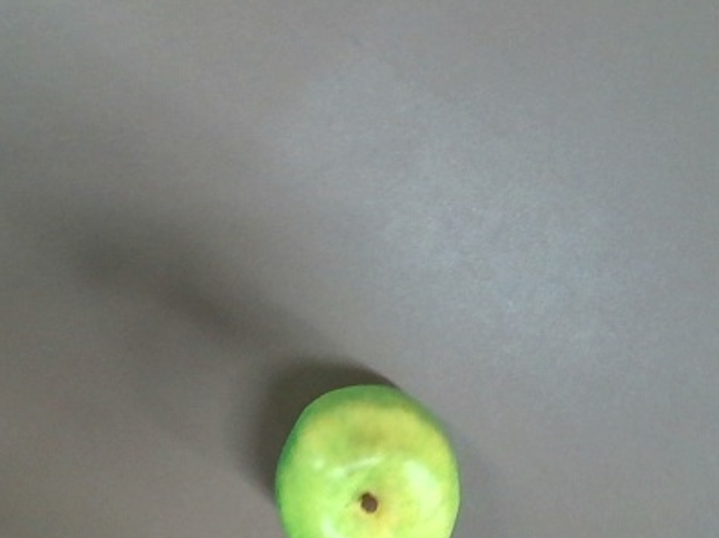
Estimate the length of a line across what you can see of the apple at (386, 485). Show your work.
Actual size ≈ 6.9 cm
Endpoints: (276, 485), (459, 485)
Size in pixels = 459 - 276 = 183 px
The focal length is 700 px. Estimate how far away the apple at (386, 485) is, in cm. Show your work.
Distance = focal length × actual size / size in pixels = 700 × 6.9 / 183 = 26.4 cm
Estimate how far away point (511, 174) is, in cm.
31.2
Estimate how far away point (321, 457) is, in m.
0.257
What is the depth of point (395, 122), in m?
0.308
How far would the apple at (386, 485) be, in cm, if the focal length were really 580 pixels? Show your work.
Distance = focal length × actual size / size in pixels = 580 × 6.9 / 183 = 21.9 cm
